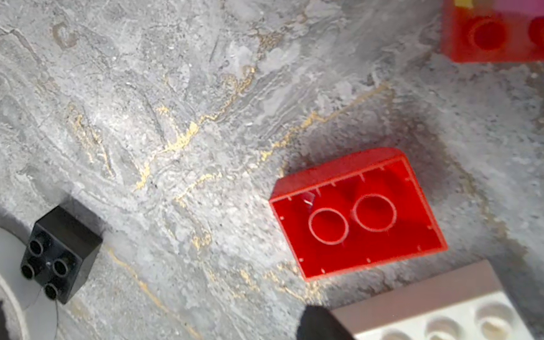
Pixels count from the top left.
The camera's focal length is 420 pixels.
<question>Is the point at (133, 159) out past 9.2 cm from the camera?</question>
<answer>yep</answer>
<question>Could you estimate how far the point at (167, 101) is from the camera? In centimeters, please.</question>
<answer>18.1 cm</answer>
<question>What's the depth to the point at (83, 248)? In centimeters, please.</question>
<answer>19.9 cm</answer>
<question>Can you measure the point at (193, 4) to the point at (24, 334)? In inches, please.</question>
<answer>7.2 in</answer>
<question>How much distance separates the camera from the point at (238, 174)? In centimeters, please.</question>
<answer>18.7 cm</answer>
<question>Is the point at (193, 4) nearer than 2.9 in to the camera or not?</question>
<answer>nope</answer>
